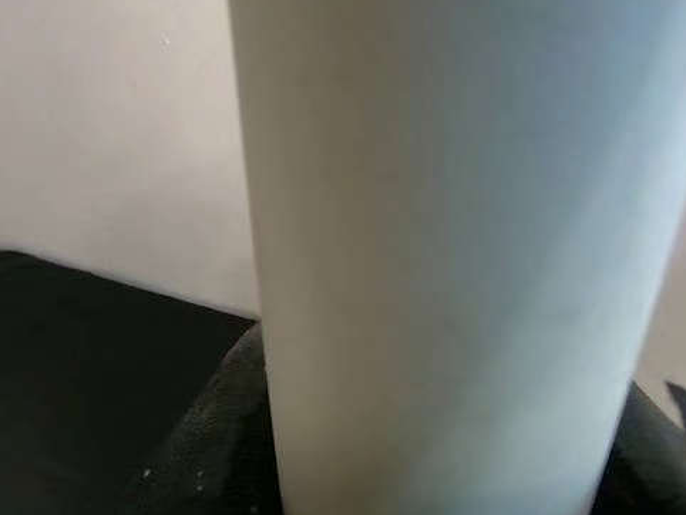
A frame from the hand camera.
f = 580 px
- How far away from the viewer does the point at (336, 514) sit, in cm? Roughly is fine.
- 6 cm.
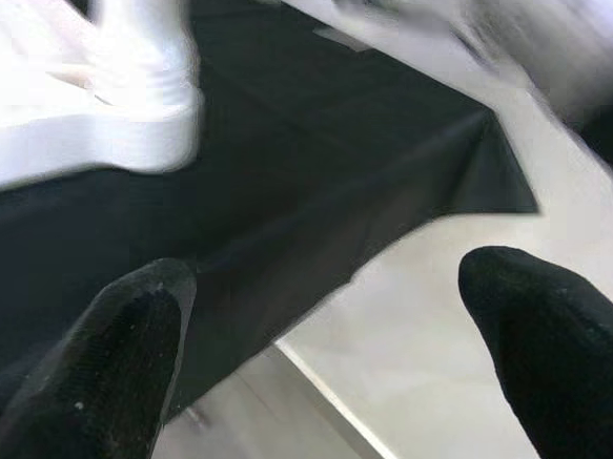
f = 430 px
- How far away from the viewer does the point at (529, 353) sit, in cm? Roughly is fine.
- 8 cm.
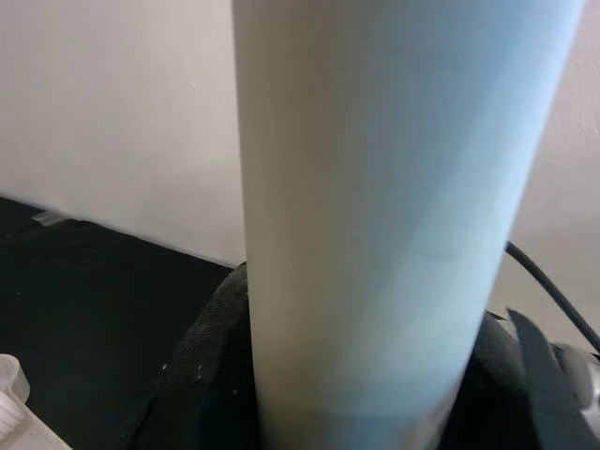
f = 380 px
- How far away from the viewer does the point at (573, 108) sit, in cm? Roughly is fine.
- 30 cm.
